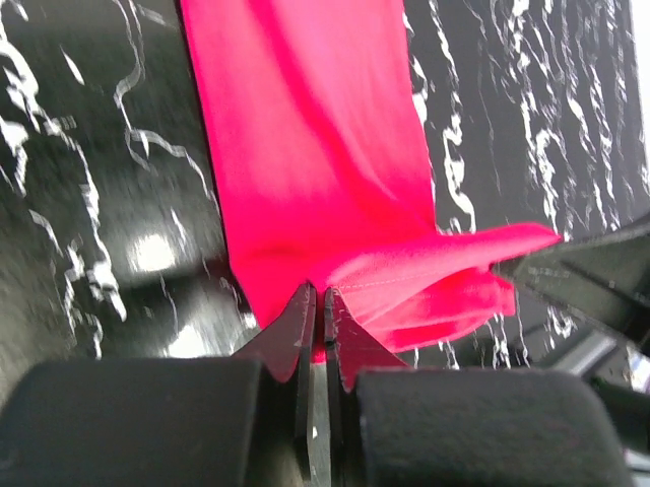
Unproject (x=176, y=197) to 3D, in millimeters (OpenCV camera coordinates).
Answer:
(-77, -26, 203)

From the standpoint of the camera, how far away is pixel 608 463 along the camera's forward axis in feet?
0.09

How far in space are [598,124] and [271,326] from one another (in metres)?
0.51

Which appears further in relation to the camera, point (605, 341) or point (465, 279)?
point (605, 341)

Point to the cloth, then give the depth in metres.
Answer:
(335, 152), 0.243 metres

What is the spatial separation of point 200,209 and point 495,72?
0.955 feet

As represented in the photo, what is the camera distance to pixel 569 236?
421 millimetres

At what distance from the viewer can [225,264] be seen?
0.714ft

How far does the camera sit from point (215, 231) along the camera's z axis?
0.21 meters

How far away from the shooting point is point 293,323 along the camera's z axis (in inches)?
4.08

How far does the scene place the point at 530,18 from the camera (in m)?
0.38

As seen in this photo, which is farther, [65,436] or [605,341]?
[605,341]

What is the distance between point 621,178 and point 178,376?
0.60m

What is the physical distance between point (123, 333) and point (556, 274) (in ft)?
0.75

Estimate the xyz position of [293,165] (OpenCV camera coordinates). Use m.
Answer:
(-0.019, -0.047, 0.230)

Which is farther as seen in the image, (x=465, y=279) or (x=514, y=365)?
(x=514, y=365)

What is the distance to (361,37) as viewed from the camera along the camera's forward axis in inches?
10.17

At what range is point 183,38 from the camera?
0.20m
